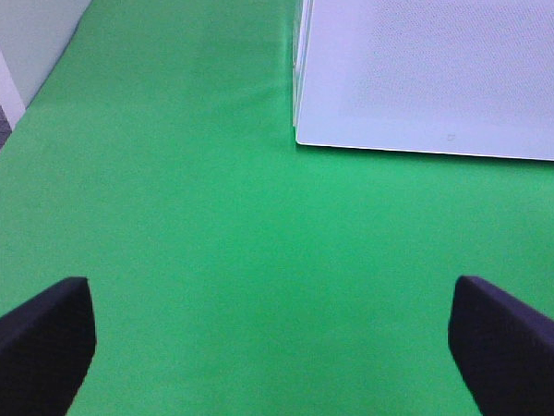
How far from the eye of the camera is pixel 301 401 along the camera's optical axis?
337 mm

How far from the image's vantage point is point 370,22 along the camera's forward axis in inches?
15.32

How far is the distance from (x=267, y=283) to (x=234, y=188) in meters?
0.113

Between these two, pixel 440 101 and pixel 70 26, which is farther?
pixel 70 26

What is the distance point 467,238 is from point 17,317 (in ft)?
1.330

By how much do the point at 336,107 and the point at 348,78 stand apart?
3.5 cm

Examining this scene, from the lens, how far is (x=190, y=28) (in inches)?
25.43

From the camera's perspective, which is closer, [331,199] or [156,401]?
[156,401]

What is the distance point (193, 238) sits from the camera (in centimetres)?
42.2

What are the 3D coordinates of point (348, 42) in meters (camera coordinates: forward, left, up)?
(0.403, -0.064, 0.147)

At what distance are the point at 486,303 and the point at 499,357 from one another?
11 mm

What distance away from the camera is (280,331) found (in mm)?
368

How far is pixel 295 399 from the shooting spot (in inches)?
13.26

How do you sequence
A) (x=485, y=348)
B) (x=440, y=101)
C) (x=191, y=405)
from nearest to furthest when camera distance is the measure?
1. (x=485, y=348)
2. (x=191, y=405)
3. (x=440, y=101)

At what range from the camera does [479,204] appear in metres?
0.455

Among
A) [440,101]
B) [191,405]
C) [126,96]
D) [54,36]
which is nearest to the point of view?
[191,405]

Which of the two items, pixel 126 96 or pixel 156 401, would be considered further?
pixel 126 96

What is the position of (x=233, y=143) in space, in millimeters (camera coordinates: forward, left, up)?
(501, 49, 71)

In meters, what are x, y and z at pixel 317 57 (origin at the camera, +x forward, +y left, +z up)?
(0.407, -0.036, 0.135)

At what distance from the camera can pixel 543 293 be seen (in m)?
0.395

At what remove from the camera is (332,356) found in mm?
357

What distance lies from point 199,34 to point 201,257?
36.8 centimetres

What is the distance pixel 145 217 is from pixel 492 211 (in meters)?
0.337
